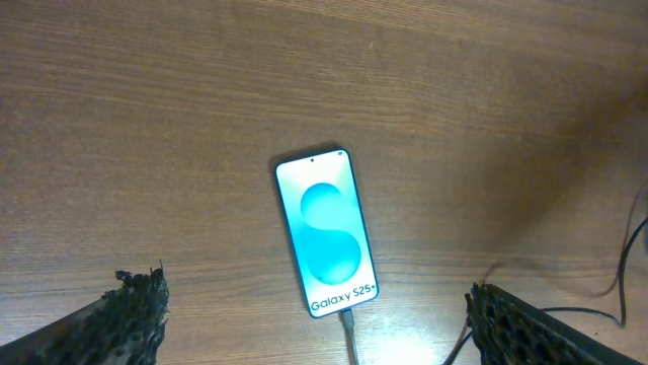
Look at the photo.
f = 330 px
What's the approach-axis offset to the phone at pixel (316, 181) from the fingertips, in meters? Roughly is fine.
0.21 meters.

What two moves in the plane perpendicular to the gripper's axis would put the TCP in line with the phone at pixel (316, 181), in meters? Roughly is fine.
Left by 0.01 meters, down by 0.07 meters.

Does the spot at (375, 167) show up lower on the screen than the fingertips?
No.

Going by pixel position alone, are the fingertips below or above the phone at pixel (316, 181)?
Below.

